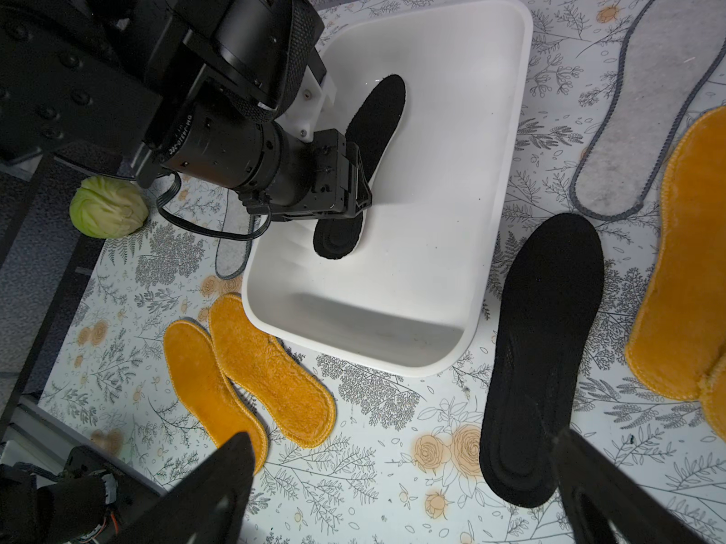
(1) Trimming the image from the bottom edge upward, which of the grey felt insole at (676, 42) or the black insole at (552, 289) stays visible longer?
(1) the grey felt insole (2) the black insole
Solution: 1
(2) In a top-bottom mirrored copy of this photo, which side shows the grey felt insole at (676, 42), right or left?
(1) right (2) left
Solution: 1
(3) The grey felt insole at (676, 42) lands on which side, left or right, if the image is flipped side-to-side?
(1) right (2) left
Solution: 2
(4) If the photo were flipped upside down, which of the grey felt insole at (676, 42) or the black insole at (552, 289) would end up nearer the top edge?
(1) the black insole (2) the grey felt insole
Solution: 1
